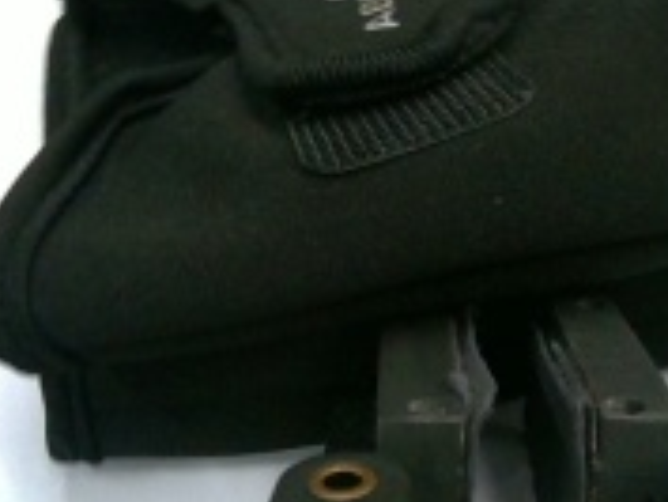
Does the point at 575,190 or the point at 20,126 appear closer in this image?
the point at 575,190

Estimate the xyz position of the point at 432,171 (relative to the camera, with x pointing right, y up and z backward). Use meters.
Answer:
(0.011, 0.009, -0.092)

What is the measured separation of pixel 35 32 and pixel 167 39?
0.206 feet

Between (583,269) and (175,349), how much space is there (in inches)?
1.88

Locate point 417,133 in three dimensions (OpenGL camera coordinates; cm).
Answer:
(1.0, 1.3, -9.5)

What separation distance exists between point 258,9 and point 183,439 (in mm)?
56

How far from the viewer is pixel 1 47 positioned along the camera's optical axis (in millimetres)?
174

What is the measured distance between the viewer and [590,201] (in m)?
0.092

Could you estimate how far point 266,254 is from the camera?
0.299ft

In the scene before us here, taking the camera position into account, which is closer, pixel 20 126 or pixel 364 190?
pixel 364 190

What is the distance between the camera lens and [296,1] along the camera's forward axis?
11.1 centimetres

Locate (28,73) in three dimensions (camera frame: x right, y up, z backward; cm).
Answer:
(-5.9, 3.4, -16.9)

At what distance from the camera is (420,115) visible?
0.096 meters

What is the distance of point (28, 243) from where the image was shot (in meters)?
0.095

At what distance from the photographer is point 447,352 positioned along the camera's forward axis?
86 millimetres

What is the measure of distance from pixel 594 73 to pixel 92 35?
0.077 meters

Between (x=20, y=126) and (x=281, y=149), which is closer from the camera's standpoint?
(x=281, y=149)

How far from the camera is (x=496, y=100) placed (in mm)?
96

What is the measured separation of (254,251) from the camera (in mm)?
91

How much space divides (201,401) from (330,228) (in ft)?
0.090

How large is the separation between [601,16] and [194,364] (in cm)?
6.7
